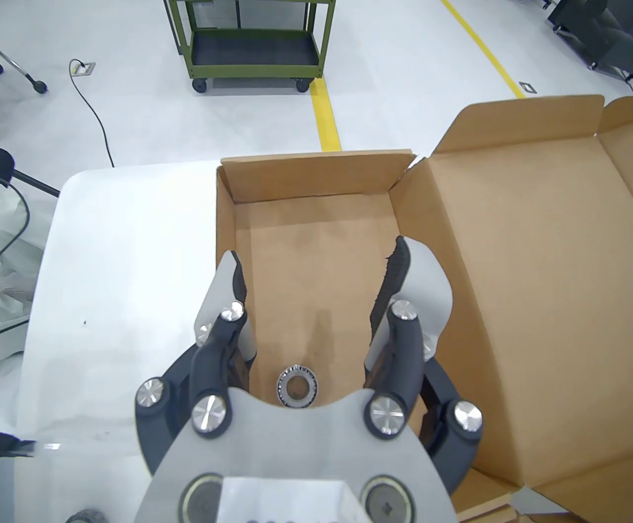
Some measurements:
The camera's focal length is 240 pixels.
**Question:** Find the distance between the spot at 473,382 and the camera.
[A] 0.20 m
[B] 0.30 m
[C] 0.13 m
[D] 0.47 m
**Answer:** [A] 0.20 m

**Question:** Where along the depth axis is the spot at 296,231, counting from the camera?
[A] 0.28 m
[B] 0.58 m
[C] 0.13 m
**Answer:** [A] 0.28 m

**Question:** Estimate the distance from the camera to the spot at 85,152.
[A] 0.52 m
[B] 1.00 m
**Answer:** [B] 1.00 m

